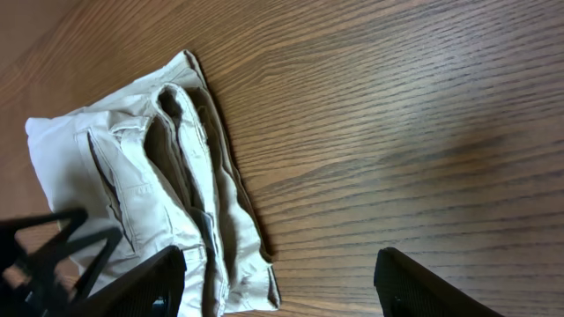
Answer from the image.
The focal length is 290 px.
Question: Along the approach axis, how far is the grey garment seen at (171, 153) ahead of the jaws?
Answer: 179 mm

Question: Which way is the grey garment seen at (171, 153) from the fingertips, left or right, and how far?
Answer: 105 mm to the left

